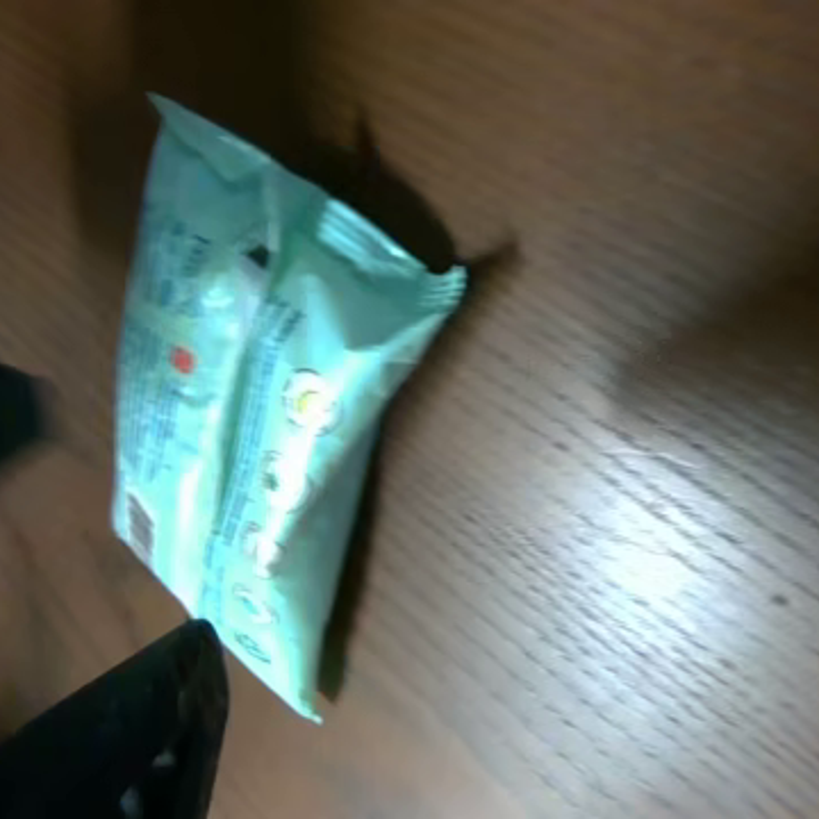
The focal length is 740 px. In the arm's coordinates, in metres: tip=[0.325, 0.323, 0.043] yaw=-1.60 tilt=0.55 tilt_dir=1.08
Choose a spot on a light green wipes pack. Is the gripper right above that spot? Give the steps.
Light green wipes pack: at (285, 308)
Where the gripper would land: (655, 543)
Offset right in the image: about -0.065 m
Offset up in the image: about 0.043 m
Image right, in the arm's axes = (cos(yaw), sin(yaw)) = (cos(-1.60), sin(-1.60)) = (-0.029, -1.000)
Image up, in the arm's axes = (-sin(yaw), cos(yaw)) = (1.000, -0.029)
Move = offset right * image right + offset up * image up = -0.065 * (-0.029, -1.000) + 0.043 * (1.000, -0.029) = (0.045, 0.064) m
Target = tip + move = (0.325, 0.323) + (0.045, 0.064) = (0.370, 0.387) m
Length of the move = sqrt(0.045^2 + 0.064^2) = 0.078 m
Lined up (within 0.02 m)? 0.078 >= 0.02, so no
